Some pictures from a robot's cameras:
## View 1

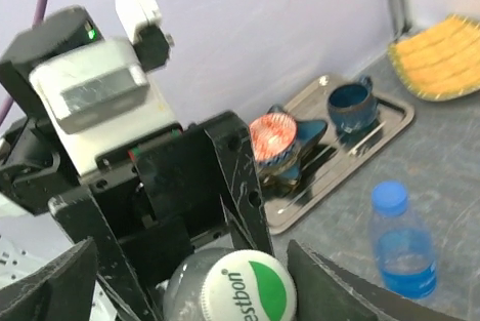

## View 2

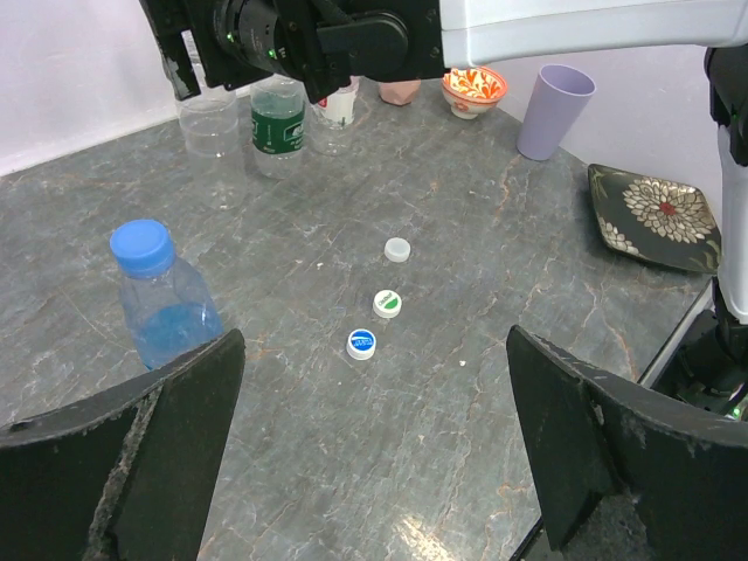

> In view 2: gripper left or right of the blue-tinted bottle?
Right.
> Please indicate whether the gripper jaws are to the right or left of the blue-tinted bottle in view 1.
Left.
